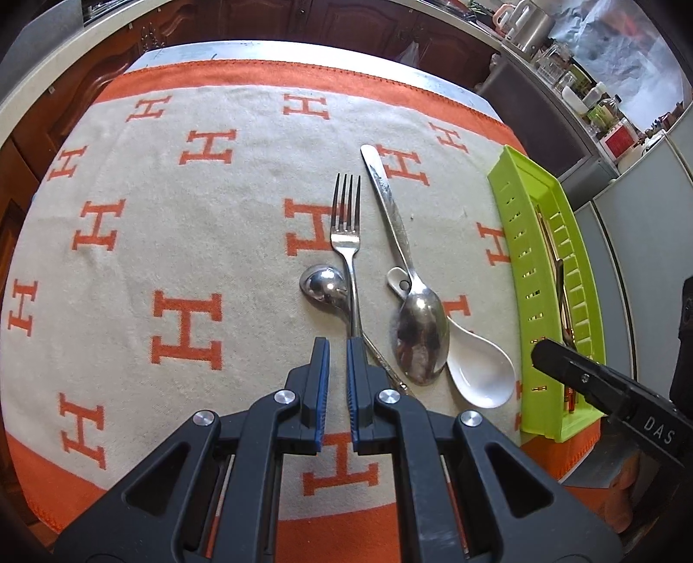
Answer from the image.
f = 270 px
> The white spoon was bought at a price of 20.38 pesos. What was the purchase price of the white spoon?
The white spoon cost 20.38 pesos.
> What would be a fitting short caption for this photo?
Cutlery on a patterned cloth
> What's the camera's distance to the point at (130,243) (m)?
0.143 m.
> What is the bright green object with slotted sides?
A plastic basket
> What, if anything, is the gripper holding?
The gripper doesn't appear to be holding anything.
